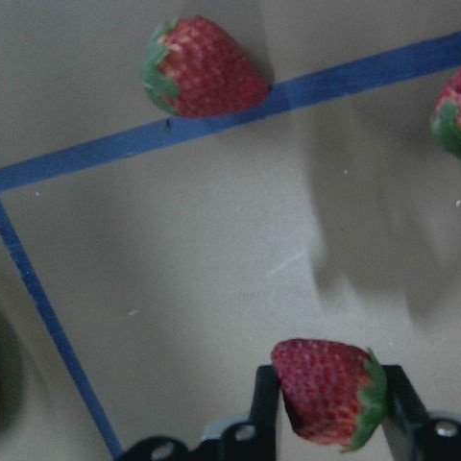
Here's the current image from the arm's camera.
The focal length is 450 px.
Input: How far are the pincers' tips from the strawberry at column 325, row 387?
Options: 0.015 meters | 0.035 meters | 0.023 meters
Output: 0.035 meters
